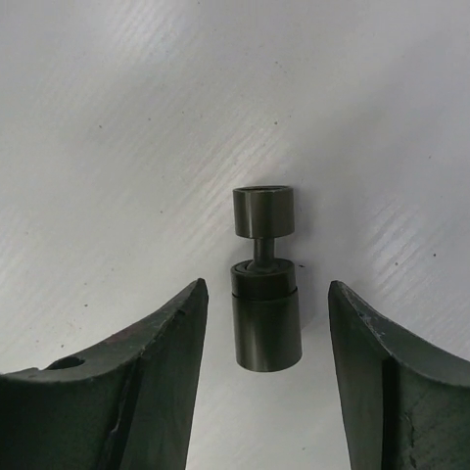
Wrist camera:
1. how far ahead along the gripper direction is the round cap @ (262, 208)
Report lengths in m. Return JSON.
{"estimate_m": 0.020}
